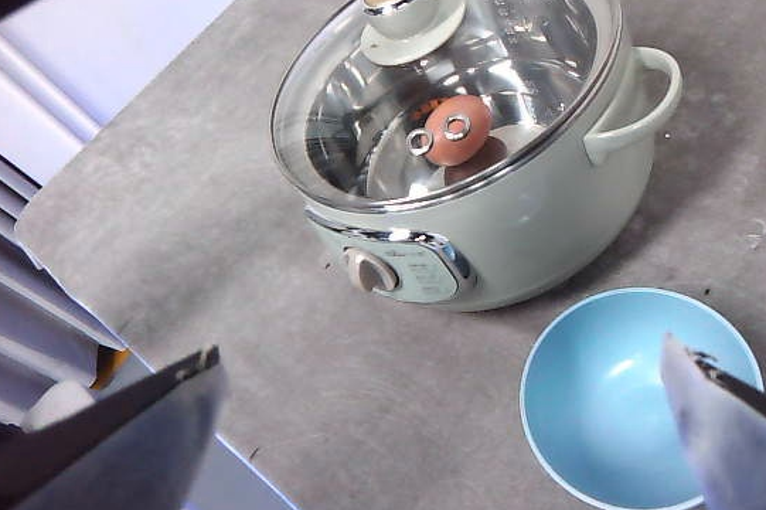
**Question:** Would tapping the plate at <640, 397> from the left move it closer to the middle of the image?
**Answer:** No

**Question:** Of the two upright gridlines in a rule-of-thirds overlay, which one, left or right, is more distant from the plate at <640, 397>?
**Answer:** Left

